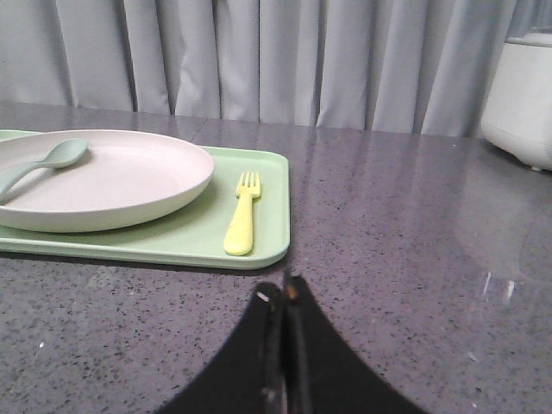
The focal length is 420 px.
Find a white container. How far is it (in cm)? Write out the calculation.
Location: (516, 121)
Opposite edges: (516, 38), (516, 156)
Span in pixels = 156 - 38 = 118 px
Physical span ≈ 16.3 cm
Distance from the camera = focal length · physical span / span in pixels = 420 · 16.3 / 118 = 58.0 cm
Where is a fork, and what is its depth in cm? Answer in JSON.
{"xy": [238, 241], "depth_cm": 32.4}
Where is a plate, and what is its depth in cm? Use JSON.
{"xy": [134, 177], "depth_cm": 44.8}
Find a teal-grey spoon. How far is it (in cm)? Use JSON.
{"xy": [67, 151], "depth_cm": 46.0}
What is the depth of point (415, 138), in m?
0.72
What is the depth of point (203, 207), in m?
0.39
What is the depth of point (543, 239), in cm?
38.8
